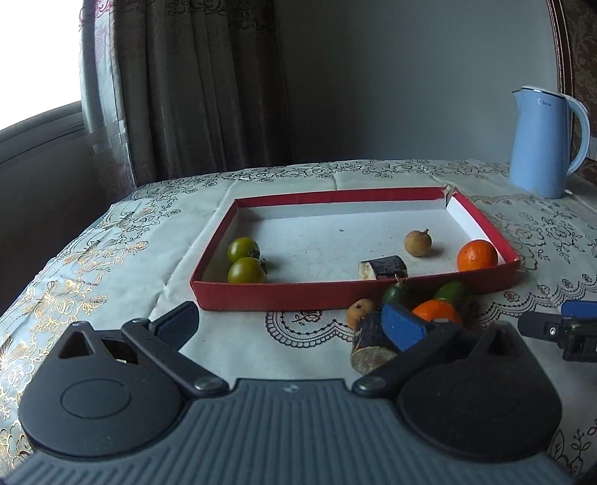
What's the z-distance of pixel (426, 81) from the camera? Measure in centimeters.
roughly 88.3 cm
depth of the longan at (360, 313)
Measure in centimeters.
roughly 19.4 cm
How far is the orange at (477, 256) from where the picture was taken? Measure in centimeters.
roughly 21.0 cm
